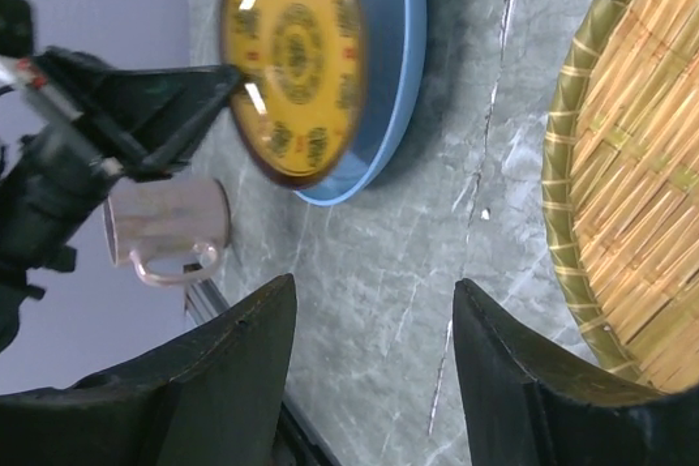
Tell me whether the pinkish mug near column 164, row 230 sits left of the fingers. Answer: Yes.
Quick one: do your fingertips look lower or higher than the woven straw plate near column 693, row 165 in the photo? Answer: Lower.
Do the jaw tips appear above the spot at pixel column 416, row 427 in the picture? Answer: Yes.
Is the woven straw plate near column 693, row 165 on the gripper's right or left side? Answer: Right.
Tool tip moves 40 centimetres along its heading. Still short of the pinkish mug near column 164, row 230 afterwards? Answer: No.
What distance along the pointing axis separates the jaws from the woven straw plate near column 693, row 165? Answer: 2.6 centimetres.
